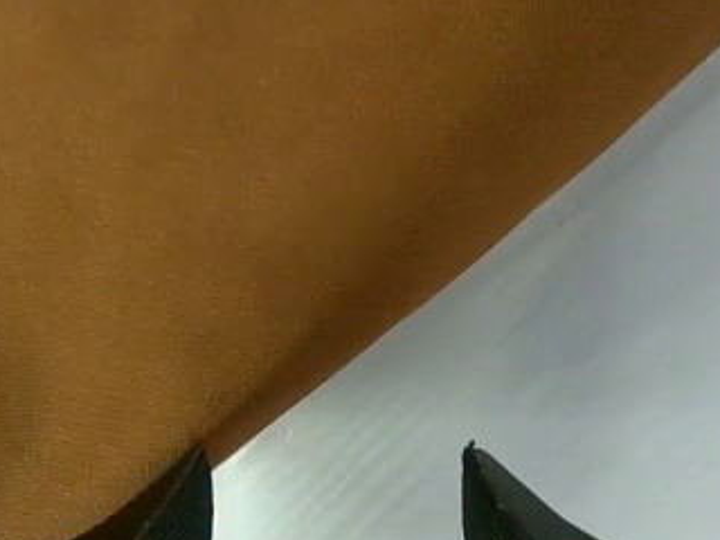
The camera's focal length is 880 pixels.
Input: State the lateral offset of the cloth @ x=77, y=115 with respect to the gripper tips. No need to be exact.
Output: Left: 4 cm.
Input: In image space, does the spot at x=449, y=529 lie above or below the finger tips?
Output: Below.
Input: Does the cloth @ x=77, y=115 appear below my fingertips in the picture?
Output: No.
